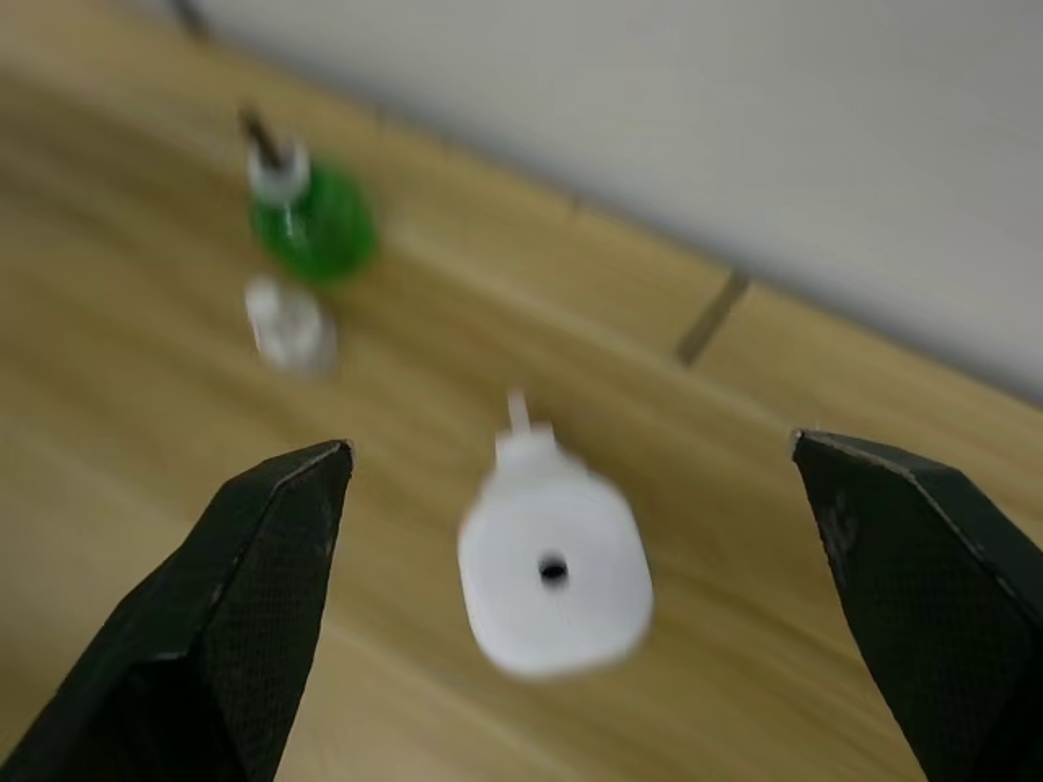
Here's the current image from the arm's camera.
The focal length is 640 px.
Question: Checking: how far is the white cap located at (295,334) from my camera right now?
Answer: 245 mm

Question: is the white mosquito repellent heater located at (556,579) thinner than 100 mm across
Answer: yep

